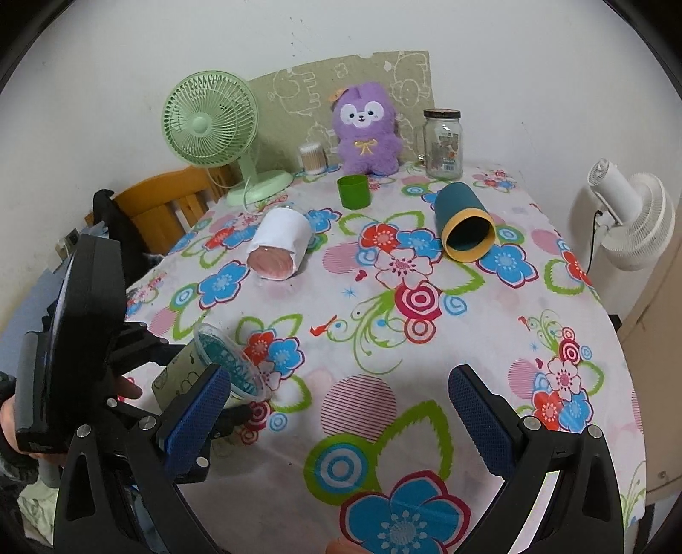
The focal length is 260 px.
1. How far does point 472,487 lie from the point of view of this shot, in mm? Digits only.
122
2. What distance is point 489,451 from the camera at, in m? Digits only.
0.066
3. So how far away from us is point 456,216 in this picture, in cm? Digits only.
25.2
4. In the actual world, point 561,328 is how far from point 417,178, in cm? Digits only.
40.0
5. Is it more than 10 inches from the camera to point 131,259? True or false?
True.
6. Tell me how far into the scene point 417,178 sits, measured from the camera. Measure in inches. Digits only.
18.9
